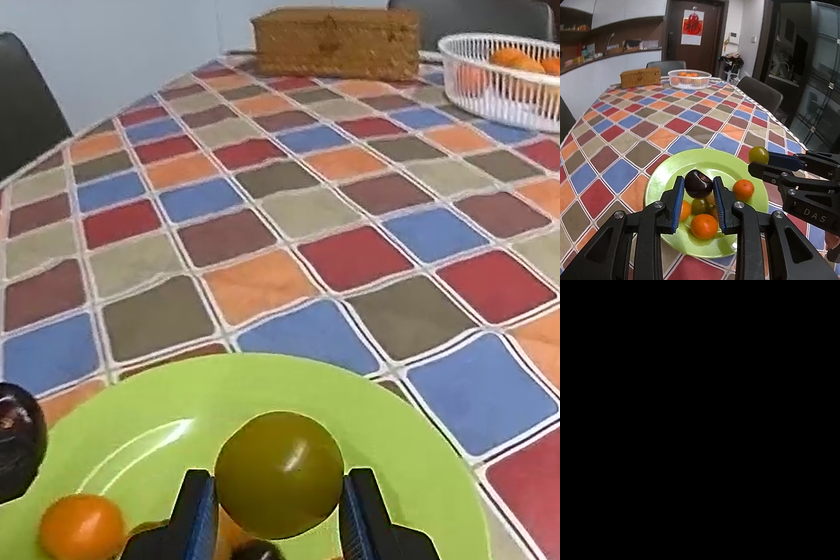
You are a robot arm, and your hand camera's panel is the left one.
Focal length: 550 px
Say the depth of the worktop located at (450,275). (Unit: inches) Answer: 14.8 inches
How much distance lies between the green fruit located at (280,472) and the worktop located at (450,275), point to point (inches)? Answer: 11.7 inches
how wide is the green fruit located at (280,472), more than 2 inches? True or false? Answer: False
